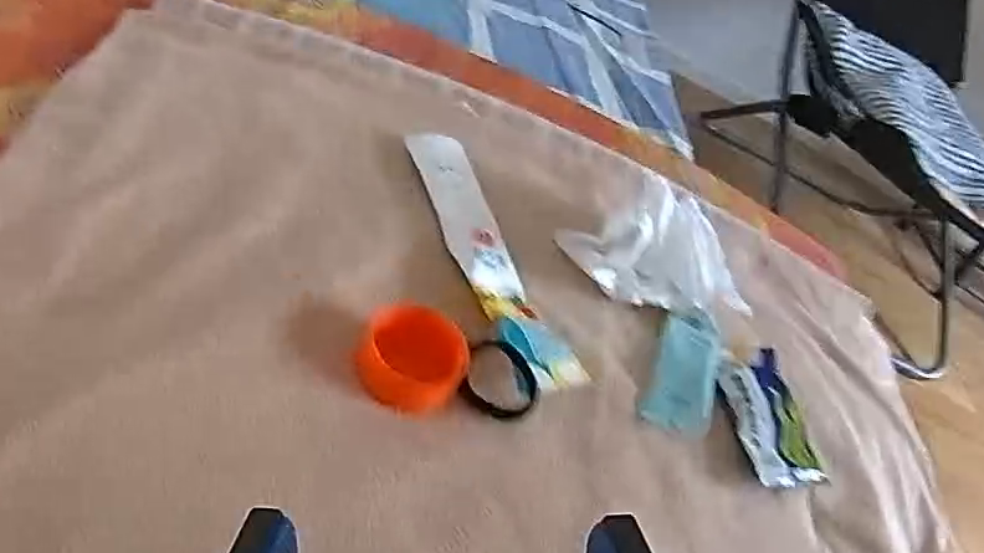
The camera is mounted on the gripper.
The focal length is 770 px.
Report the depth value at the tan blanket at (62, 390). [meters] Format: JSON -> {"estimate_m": 0.283}
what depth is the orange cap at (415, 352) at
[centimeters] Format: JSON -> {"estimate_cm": 35.6}
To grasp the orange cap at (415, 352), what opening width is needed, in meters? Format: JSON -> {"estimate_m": 0.048}
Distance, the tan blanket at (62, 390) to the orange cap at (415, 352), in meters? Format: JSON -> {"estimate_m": 0.159}
